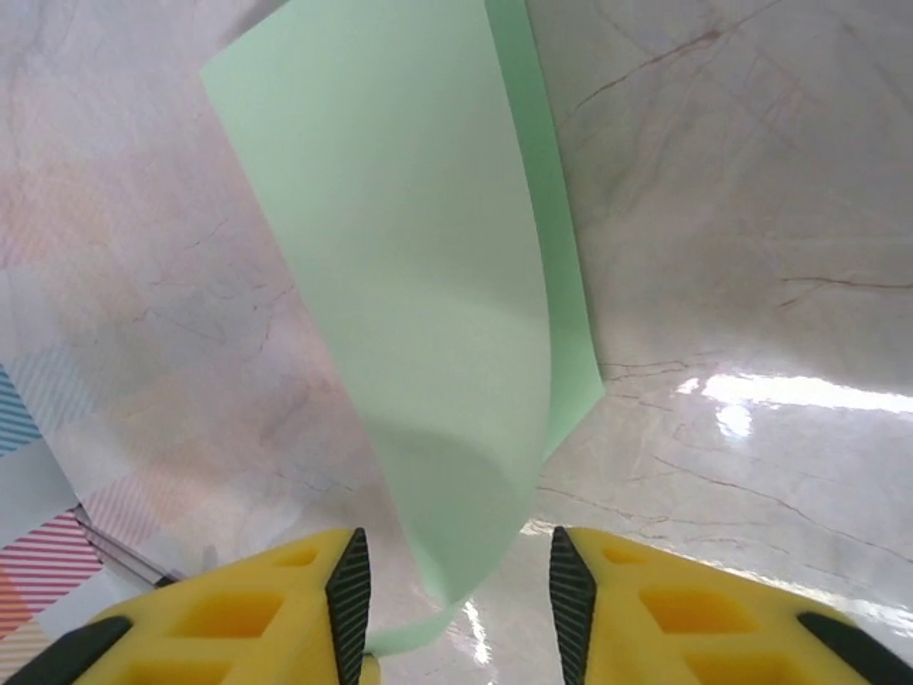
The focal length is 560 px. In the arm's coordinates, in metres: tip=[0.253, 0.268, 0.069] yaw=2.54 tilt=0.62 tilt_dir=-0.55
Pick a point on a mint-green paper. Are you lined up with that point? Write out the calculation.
Mint-green paper: pixel (363, 110)
Where the gripper would land if it went straight down: (601, 392)
Gap right in the picture ≈ -0.063 m
Gap up in the picture ≈ 0.062 m
Picture right, in the arm's axes = (cos(yaw), sin(yaw)) = (cos(2.54), sin(2.54)) = (-0.824, 0.566)
Picture up, in the arm's axes = (-sin(yaw), cos(yaw)) = (-0.566, -0.824)
Move = gap right · picture right + gap up · picture up = -0.063 · (-0.824, 0.566) + 0.062 · (-0.566, -0.824) = (0.017, -0.087) m
New position = tip + move = (0.253, 0.268) + (0.017, -0.087) = (0.270, 0.181) m
Length of the move = √(0.017² + (-0.087)²) = 0.089 m
Lined up (within 0.02 m)? 0.089 ≥ 0.02, so no
